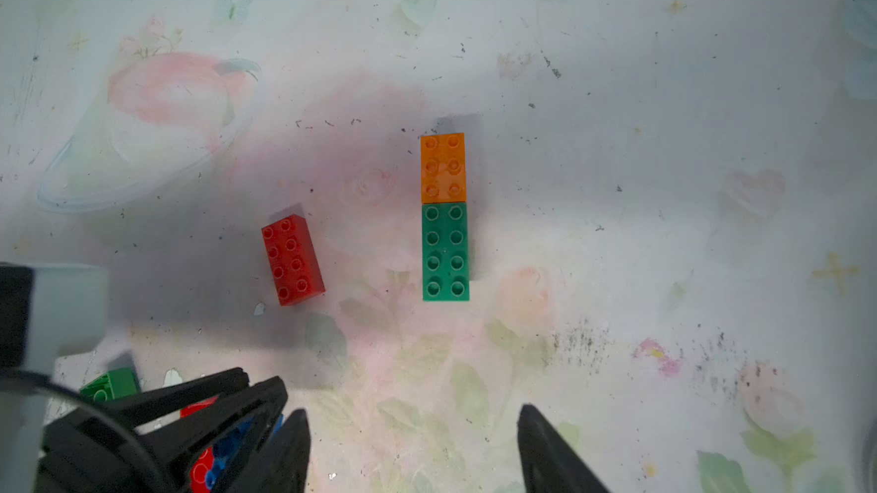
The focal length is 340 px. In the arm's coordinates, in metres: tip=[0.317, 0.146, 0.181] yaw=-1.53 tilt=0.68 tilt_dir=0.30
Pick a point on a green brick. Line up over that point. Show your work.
Green brick: pixel (445, 257)
Spot straight below the gripper: (451, 343)
Offset right in the picture ~ 0.000 m
Offset up in the picture ~ 0.058 m
Picture right, in the arm's axes = (cos(yaw), sin(yaw)) = (cos(-1.53), sin(-1.53)) = (0.041, -0.999)
Picture up, in the arm's axes = (-sin(yaw), cos(yaw)) = (0.999, 0.041)
Move = offset right * picture right + offset up * picture up = 0.000 * (0.041, -0.999) + 0.058 * (0.999, 0.041) = (0.058, 0.002) m
Goal = tip + move = (0.317, 0.146) + (0.058, 0.002) = (0.375, 0.148) m
Distance to move = sqrt(0.058**2 + 0.002**2) = 0.058 m
Lined up before moving (within 0.02 m)? 0.058 >= 0.02, so no
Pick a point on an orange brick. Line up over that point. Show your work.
Orange brick: pixel (442, 148)
Spot straight below the gripper: (451, 343)
Offset right in the picture ~ -0.002 m
Offset up in the picture ~ 0.133 m
Picture right, in the arm's axes = (cos(yaw), sin(yaw)) = (cos(-1.53), sin(-1.53)) = (0.041, -0.999)
Picture up, in the arm's axes = (-sin(yaw), cos(yaw)) = (0.999, 0.041)
Move = offset right * picture right + offset up * picture up = -0.002 * (0.041, -0.999) + 0.133 * (0.999, 0.041) = (0.133, 0.007) m
Goal = tip + move = (0.317, 0.146) + (0.133, 0.007) = (0.450, 0.153) m
Distance to move = sqrt(0.133**2 + 0.007**2) = 0.133 m
Lined up before moving (within 0.02 m)? 0.133 >= 0.02, so no
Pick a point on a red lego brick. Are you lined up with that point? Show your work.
Red lego brick: pixel (289, 249)
Spot straight below the gripper: (451, 343)
Offset right in the picture ~ -0.128 m
Offset up in the picture ~ 0.067 m
Picture right, in the arm's axes = (cos(yaw), sin(yaw)) = (cos(-1.53), sin(-1.53)) = (0.041, -0.999)
Picture up, in the arm's axes = (-sin(yaw), cos(yaw)) = (0.999, 0.041)
Move = offset right * picture right + offset up * picture up = -0.128 * (0.041, -0.999) + 0.067 * (0.999, 0.041) = (0.062, 0.131) m
Goal = tip + move = (0.317, 0.146) + (0.062, 0.131) = (0.379, 0.277) m
Distance to move = sqrt(0.062**2 + 0.131**2) = 0.145 m
Lined up (within 0.02 m)? 0.145 >= 0.02, so no
